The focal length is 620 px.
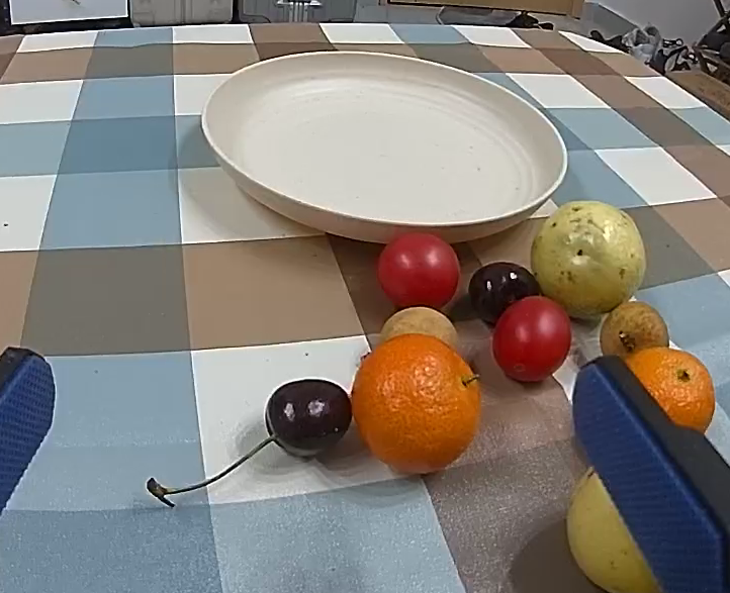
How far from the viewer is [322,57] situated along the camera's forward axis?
0.47 metres

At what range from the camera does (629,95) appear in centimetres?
58.2

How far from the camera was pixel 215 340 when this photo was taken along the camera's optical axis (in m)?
0.28

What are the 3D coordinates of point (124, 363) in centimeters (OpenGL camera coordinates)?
(-10.4, -3.2, -26.0)

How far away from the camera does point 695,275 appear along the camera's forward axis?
359 millimetres

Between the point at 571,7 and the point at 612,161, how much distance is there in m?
2.86

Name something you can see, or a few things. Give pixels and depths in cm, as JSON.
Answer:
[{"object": "checked table", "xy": [86, 270], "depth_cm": 30.0}]

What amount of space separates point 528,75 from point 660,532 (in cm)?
58.2

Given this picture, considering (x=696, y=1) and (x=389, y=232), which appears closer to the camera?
(x=389, y=232)

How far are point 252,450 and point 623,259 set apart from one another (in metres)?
0.19

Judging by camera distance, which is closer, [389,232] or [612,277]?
[612,277]

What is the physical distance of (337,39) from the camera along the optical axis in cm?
60.4

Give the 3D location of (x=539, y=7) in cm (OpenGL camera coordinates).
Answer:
(90.6, 140.7, -279.3)

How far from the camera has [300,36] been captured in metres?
0.60

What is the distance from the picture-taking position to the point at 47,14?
5.784ft

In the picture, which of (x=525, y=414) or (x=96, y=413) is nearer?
(x=96, y=413)

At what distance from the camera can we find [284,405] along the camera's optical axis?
0.22 meters

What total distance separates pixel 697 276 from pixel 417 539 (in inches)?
10.09
